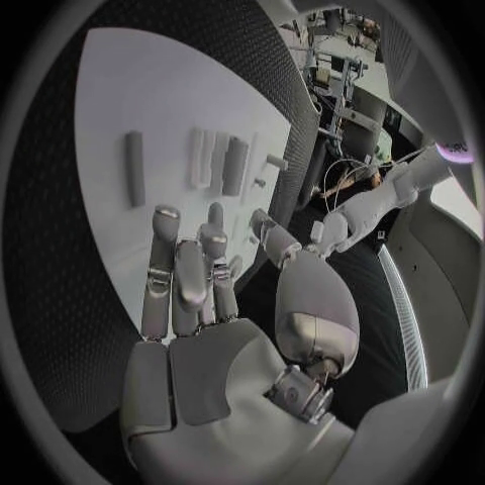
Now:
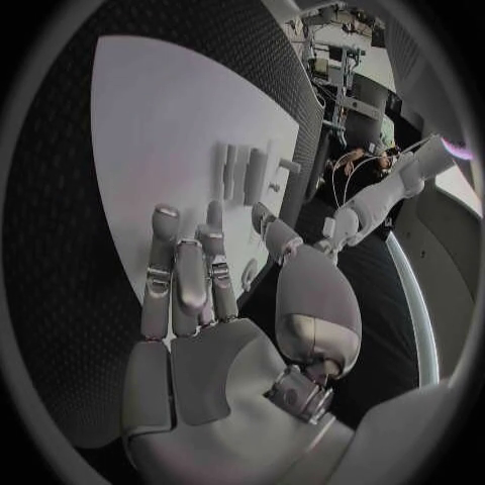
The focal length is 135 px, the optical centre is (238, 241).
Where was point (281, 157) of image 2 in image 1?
[269, 153]
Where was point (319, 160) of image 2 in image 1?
[315, 168]
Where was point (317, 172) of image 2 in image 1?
[312, 179]
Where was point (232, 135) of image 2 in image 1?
[213, 123]
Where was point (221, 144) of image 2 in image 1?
[200, 130]
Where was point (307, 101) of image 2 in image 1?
[301, 103]
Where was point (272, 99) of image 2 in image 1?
[260, 93]
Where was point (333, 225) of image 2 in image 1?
[322, 230]
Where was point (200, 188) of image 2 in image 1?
[176, 171]
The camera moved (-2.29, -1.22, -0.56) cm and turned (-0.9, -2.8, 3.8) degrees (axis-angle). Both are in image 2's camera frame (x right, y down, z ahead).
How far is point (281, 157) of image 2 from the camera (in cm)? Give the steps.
Same point in image 1: (269, 153)
Lens distortion: too large to triangulate
Depth ~ 25.7 cm
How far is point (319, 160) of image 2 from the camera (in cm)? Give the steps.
Same point in image 1: (315, 168)
Lens distortion: too large to triangulate
Depth ~ 124.8 cm
